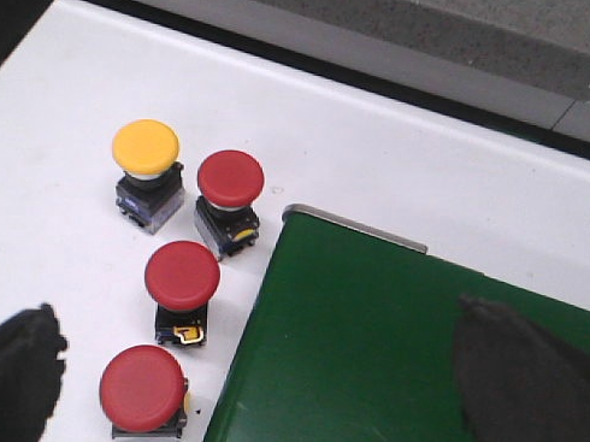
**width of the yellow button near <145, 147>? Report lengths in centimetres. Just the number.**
3.7

